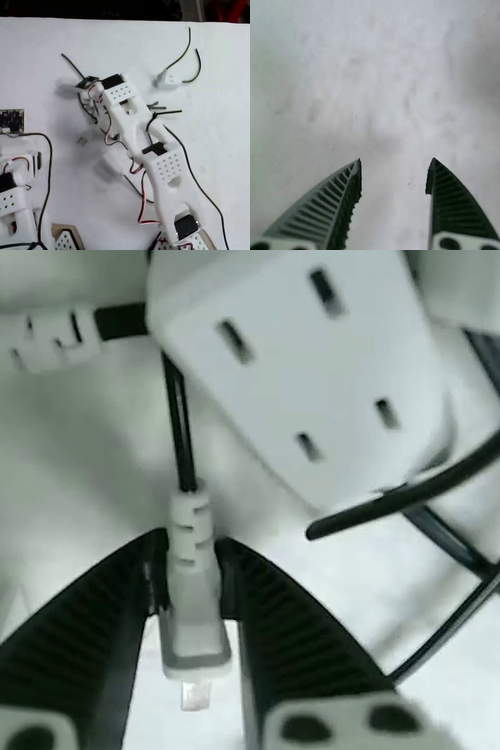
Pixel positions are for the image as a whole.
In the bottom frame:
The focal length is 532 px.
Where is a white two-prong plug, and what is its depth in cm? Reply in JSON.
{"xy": [190, 621], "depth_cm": 11.3}
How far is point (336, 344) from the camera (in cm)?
6.7
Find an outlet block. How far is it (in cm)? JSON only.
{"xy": [298, 344], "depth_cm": 6.7}
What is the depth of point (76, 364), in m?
0.098
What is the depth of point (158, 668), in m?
0.149
